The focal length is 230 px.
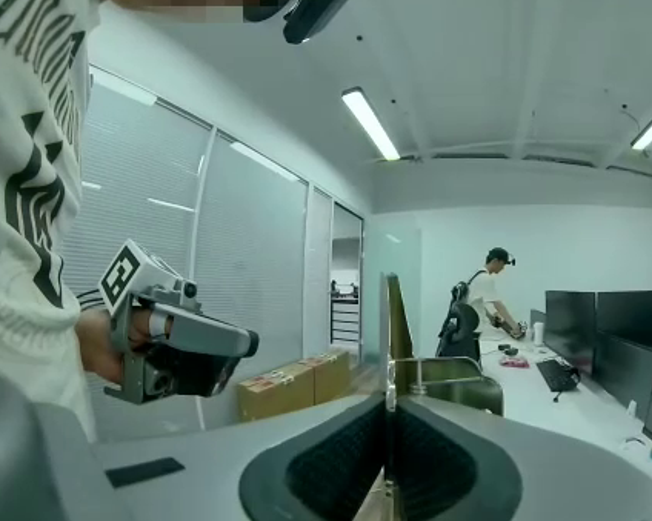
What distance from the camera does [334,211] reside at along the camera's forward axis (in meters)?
3.148

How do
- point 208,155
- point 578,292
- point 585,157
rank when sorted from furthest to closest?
point 585,157 → point 208,155 → point 578,292

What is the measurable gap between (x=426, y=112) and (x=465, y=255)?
2.085 meters

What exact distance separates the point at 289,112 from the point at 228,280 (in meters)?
1.832

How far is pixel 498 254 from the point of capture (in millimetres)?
1813

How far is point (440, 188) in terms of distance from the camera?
333.1 cm

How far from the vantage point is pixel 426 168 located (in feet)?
11.576

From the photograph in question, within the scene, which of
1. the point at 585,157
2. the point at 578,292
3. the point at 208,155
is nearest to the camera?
the point at 578,292

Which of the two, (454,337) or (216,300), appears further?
(216,300)

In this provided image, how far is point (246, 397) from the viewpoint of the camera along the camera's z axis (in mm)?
1629

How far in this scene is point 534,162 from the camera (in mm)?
2548

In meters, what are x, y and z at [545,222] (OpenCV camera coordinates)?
(3.000, -0.626, 2.325)

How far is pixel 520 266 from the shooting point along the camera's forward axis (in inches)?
95.87

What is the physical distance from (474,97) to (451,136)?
2.774 feet

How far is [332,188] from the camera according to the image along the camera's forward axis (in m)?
2.987

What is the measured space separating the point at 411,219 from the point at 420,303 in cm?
136.0

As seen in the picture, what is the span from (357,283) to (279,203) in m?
1.902

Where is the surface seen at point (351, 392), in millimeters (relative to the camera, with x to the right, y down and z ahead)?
(234, 1502, 2399)

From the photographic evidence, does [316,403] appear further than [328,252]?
No

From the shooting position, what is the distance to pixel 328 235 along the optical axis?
2.893 meters

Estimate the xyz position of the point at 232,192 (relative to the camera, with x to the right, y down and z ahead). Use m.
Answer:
(-0.751, -0.536, 1.859)

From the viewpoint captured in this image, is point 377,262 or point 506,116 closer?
point 506,116

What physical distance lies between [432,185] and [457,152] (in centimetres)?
72.4
